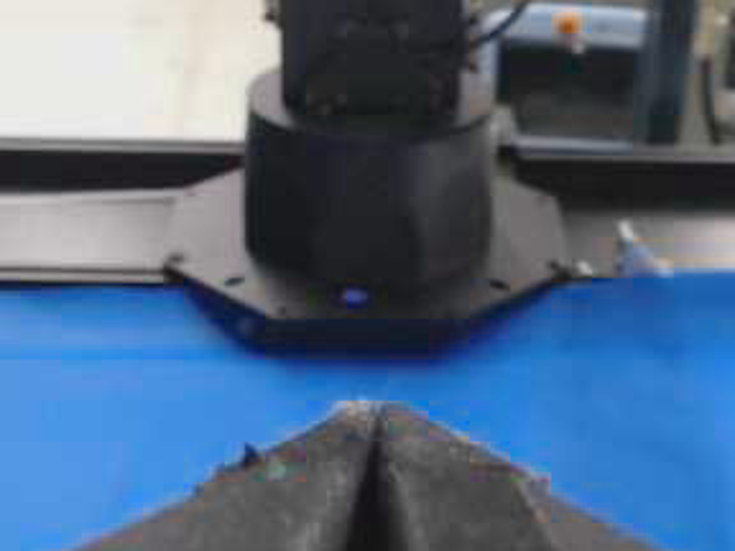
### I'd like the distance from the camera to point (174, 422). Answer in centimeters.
Around 73.3 centimeters.

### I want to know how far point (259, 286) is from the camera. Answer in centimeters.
Around 81.0 centimeters.

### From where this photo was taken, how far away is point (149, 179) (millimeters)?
Around 972 millimeters.

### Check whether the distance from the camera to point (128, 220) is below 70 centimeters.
No.

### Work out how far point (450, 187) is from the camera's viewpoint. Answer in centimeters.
Around 79.5 centimeters.

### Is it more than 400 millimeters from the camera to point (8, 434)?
Yes.

